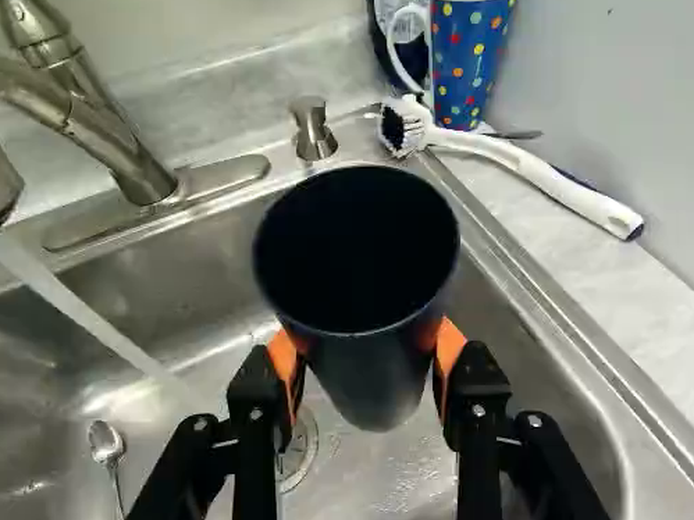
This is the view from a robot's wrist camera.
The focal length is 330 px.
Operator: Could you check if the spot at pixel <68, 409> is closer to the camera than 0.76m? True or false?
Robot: True
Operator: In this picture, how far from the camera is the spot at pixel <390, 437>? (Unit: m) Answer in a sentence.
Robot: The spot at pixel <390, 437> appears at a camera distance of 0.414m.
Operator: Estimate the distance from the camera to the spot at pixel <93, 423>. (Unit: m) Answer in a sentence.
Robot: As far as I can tell, the spot at pixel <93, 423> is 0.446m from the camera.
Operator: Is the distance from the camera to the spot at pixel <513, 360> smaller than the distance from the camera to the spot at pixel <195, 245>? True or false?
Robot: True
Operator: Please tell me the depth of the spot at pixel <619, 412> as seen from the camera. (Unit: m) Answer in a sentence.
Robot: The spot at pixel <619, 412> is at a depth of 0.213m.
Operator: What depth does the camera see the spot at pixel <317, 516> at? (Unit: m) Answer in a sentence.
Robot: The depth of the spot at pixel <317, 516> is 0.381m.
